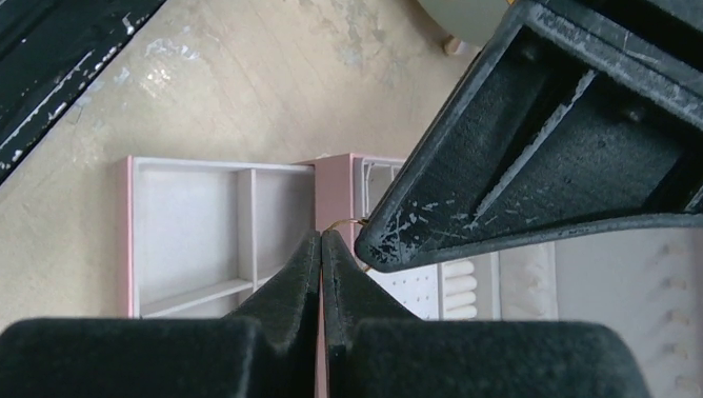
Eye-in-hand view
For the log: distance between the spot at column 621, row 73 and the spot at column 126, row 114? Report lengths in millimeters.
283

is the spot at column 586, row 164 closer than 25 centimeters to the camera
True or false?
True

